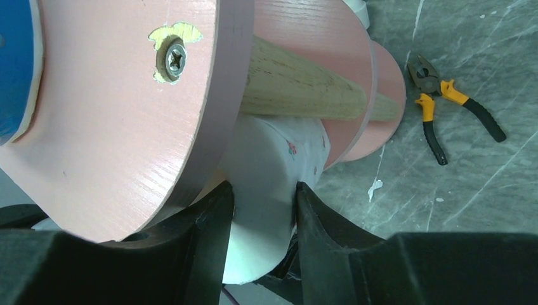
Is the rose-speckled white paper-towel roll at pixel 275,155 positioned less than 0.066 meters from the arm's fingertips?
yes
